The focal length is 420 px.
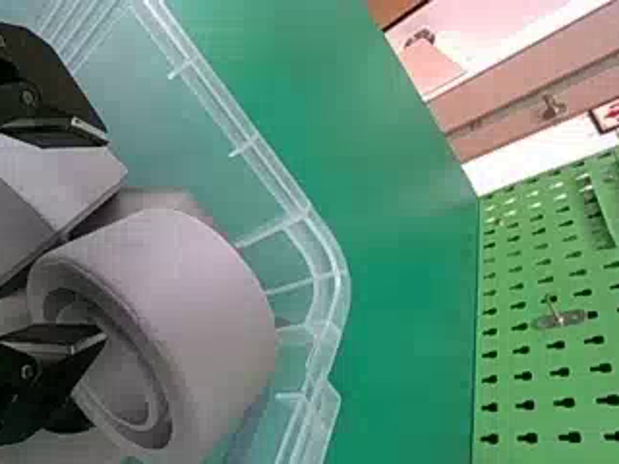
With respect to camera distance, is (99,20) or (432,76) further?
(432,76)

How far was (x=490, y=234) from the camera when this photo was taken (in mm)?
961

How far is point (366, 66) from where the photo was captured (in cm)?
81.3

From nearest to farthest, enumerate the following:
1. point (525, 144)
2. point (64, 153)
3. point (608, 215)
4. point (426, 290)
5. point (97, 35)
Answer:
point (64, 153), point (97, 35), point (426, 290), point (608, 215), point (525, 144)

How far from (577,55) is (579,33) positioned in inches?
3.03

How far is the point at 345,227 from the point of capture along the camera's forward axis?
1.791 ft

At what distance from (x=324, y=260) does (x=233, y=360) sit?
0.100 metres

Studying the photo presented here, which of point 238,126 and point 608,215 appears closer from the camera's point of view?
point 238,126

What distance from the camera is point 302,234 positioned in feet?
0.765

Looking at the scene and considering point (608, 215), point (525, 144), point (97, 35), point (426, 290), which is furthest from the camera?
point (525, 144)

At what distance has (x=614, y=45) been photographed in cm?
149.2

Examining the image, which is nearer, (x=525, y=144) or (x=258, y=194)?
(x=258, y=194)

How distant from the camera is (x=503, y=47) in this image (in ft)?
7.399

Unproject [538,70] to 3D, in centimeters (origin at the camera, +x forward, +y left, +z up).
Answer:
(167.4, -88.9, 62.9)

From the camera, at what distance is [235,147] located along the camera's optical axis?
0.215 meters

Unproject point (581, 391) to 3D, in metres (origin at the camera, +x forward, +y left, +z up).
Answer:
(0.580, -0.366, -0.216)

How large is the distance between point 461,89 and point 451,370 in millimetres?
1758

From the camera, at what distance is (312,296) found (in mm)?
235

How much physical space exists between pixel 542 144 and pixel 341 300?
137.7 cm

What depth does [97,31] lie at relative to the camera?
0.648 feet

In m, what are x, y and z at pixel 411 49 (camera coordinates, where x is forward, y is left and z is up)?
(2.473, -0.587, 1.066)

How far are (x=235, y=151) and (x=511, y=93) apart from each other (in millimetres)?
1857

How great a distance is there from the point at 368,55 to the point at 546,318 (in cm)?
58.2
